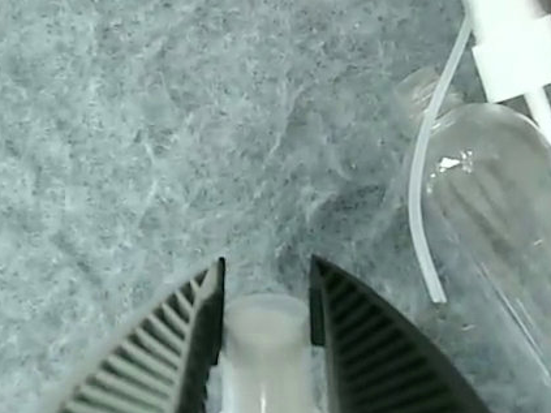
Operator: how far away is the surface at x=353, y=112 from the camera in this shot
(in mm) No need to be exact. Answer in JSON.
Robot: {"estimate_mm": 177}
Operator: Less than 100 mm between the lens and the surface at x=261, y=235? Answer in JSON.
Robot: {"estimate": false}
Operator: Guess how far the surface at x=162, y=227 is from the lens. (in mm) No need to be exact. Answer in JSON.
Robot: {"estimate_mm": 178}
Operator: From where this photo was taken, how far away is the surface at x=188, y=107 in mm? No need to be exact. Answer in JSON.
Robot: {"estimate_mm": 182}
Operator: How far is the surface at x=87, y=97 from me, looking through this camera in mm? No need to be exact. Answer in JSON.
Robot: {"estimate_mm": 186}
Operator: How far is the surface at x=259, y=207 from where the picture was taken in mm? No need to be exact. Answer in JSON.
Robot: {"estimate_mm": 176}
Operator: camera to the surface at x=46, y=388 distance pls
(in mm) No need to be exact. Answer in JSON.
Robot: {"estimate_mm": 175}
